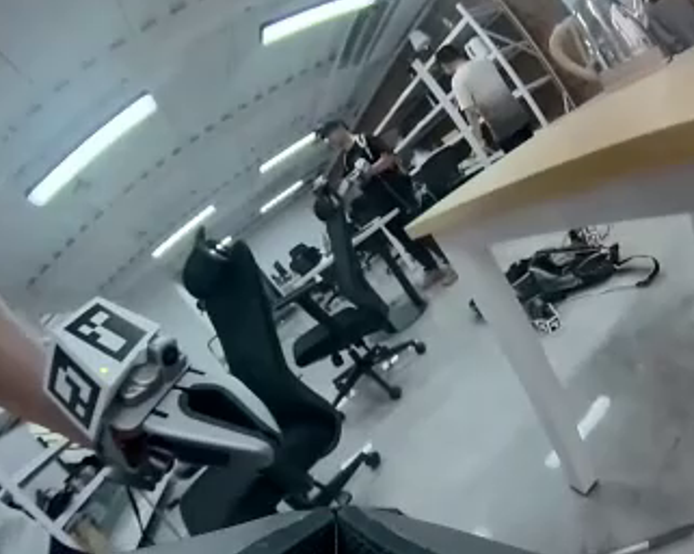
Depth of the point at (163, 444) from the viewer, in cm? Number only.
19.8
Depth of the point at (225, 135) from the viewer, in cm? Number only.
370.9
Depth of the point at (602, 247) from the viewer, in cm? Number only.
123.8
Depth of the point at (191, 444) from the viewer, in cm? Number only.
19.1
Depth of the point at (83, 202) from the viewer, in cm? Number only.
266.9
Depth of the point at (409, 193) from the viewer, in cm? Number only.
241.9
